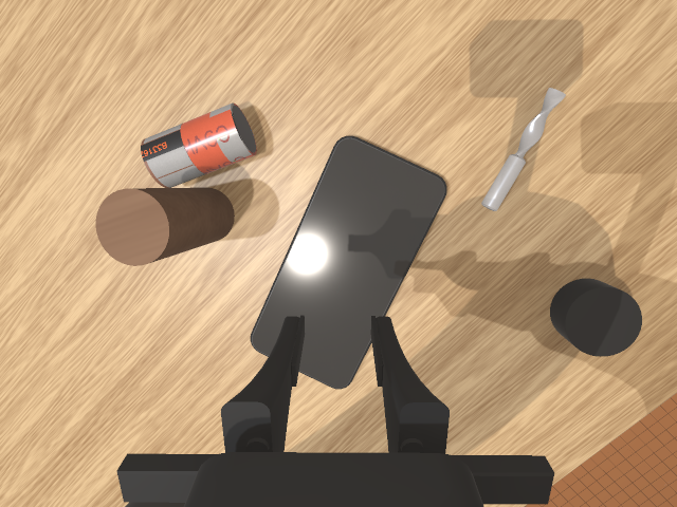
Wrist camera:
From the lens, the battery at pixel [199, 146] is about two hundred forty-nine millimetres away.
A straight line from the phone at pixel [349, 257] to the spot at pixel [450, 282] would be sixty-eight millimetres long.
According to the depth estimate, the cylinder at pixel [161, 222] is two hundred millimetres from the camera.
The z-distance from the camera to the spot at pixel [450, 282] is two hundred seventy-eight millimetres.
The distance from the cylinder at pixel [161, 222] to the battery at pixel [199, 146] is sixty-nine millimetres.
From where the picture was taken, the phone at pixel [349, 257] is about two hundred seventy-five millimetres away.
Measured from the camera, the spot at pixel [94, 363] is three hundred sixteen millimetres away.
